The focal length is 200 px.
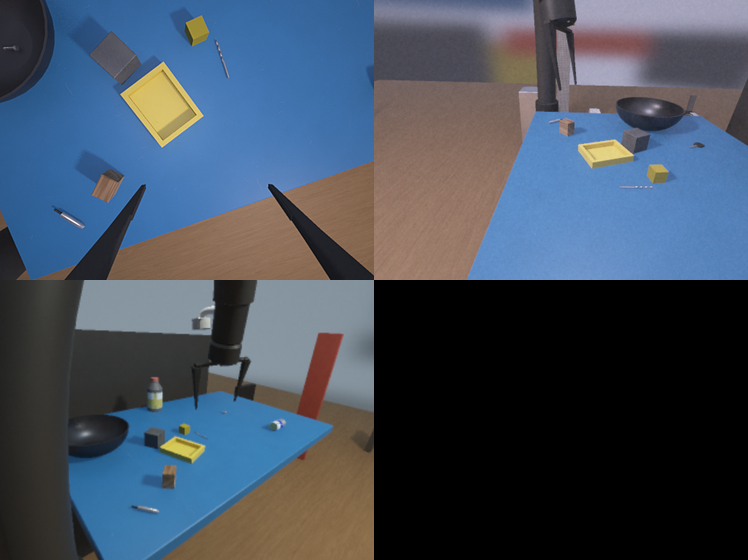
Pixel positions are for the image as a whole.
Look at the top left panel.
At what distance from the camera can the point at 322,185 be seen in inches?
48.68

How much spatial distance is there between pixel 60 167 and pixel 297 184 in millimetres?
395

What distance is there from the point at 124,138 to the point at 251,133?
0.210m

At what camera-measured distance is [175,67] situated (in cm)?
31.3

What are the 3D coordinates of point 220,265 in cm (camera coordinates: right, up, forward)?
(21.0, -78.8, 123.0)

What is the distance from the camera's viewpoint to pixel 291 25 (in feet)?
1.051

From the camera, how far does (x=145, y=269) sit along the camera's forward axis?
1197 mm

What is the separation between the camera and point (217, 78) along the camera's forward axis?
31.9 cm

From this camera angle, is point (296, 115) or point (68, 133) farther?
point (296, 115)

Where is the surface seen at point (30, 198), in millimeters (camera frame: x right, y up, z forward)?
(-249, -93, 312)

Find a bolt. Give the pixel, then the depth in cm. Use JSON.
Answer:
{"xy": [14, 48], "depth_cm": 28.3}

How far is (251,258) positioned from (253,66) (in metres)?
1.299

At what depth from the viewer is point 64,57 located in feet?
0.984

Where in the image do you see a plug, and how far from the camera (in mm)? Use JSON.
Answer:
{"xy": [70, 219], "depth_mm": 312}

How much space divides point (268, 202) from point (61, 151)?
1208 mm

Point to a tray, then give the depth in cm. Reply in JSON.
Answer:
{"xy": [162, 104], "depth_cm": 31.3}

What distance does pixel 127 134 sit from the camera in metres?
0.315

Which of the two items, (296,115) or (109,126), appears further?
(296,115)

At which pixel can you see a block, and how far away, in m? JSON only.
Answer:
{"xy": [107, 185], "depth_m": 0.280}

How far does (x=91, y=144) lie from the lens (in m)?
0.313
